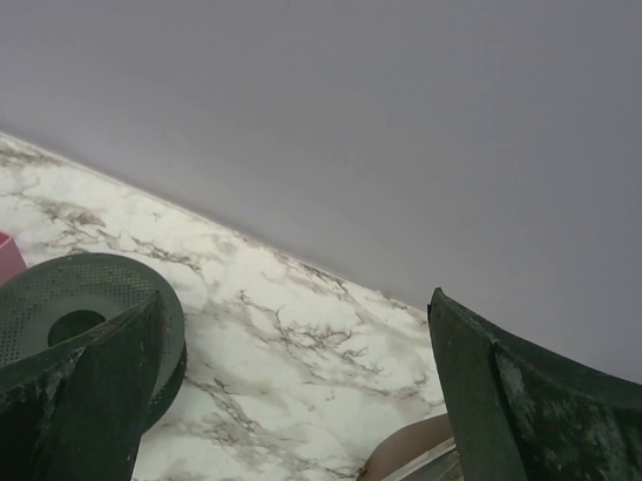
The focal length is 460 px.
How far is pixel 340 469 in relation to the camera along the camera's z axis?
0.471 meters

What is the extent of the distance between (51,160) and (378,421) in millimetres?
580

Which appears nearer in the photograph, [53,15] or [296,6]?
[296,6]

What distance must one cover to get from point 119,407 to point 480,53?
0.381m

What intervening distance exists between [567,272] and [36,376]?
1.732 feet

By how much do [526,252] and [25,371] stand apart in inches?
19.79

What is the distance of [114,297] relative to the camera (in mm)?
473

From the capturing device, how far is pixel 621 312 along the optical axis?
0.512m

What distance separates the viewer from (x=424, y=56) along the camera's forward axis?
1.317ft

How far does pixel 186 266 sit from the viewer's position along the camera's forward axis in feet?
1.946

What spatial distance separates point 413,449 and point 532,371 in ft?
1.057

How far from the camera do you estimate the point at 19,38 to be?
0.552m

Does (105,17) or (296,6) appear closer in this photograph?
(296,6)

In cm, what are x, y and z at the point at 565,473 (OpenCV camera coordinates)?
(3.7, 3.6, 7.0)

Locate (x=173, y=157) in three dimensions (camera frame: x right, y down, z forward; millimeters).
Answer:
(-194, -108, 601)

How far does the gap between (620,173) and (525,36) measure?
0.498ft

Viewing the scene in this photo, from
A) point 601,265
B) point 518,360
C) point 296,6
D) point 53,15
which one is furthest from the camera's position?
point 53,15

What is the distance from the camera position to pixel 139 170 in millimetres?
643

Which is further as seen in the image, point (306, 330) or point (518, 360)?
point (306, 330)

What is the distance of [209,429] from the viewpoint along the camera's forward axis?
471 mm

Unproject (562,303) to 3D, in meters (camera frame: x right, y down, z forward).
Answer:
(0.280, 0.073, 0.533)

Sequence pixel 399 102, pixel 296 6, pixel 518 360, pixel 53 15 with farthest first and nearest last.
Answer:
1. pixel 53 15
2. pixel 399 102
3. pixel 296 6
4. pixel 518 360

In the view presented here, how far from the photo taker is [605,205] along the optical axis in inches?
17.10
